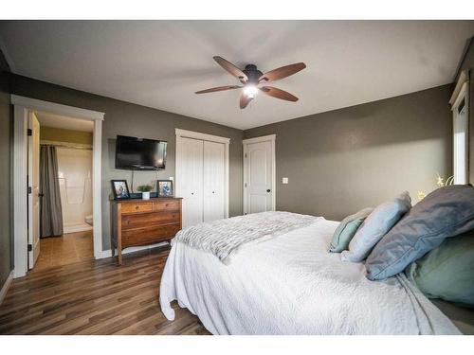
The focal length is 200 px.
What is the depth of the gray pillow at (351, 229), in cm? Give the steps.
Edge pixels: (364, 208), (335, 252)
Physical size ≈ 35.5 cm
Size in pixels = √((364 − 335)² + (252 − 208)²) = 53 px
Distance from the camera = focal length × physical size / size in pixels = 200 × 35.5 / 53 = 134.0 cm
